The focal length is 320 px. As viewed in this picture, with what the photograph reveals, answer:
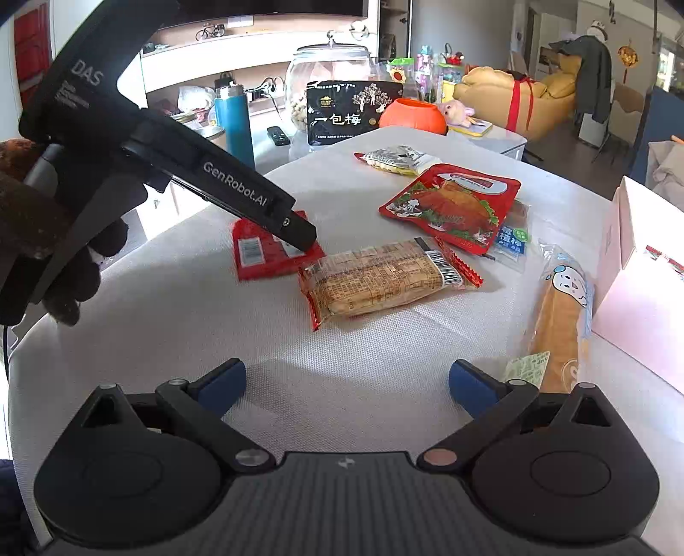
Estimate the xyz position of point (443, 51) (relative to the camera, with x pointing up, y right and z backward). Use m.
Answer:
(2.638, 1.074, -2.707)

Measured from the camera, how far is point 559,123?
137.8 centimetres

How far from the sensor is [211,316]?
178 mm

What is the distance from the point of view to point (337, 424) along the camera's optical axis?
5.25 inches

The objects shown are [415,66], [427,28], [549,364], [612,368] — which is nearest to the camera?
[549,364]

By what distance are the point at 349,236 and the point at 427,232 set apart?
5.9 cm

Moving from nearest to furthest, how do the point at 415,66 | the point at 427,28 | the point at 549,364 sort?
the point at 549,364
the point at 415,66
the point at 427,28

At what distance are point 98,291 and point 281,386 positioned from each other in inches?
6.84

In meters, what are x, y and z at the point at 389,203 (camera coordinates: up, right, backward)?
(0.074, 0.037, -0.267)

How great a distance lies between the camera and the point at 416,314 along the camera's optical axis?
180mm

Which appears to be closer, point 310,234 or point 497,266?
point 310,234

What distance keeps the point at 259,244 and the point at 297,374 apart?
10.5 cm

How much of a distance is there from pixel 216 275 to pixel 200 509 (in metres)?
0.18

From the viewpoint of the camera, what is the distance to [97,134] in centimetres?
8.8

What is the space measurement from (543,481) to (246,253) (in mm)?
207

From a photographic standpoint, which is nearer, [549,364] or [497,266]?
[549,364]

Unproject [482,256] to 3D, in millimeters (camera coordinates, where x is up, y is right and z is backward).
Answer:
(24, 100, -219)

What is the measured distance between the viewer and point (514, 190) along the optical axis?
0.849 ft

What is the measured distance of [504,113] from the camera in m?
1.41

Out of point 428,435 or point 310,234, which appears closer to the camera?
point 428,435

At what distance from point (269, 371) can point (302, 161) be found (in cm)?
27.8

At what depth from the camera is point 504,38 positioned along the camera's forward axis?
3.14 m

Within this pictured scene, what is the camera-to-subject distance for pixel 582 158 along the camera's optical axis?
2185 mm
